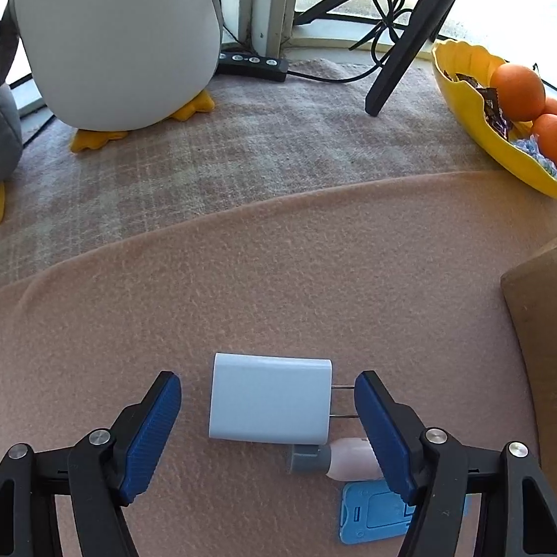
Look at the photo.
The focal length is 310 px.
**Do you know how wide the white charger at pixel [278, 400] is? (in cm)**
4.5 cm

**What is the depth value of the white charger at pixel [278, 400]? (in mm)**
109 mm

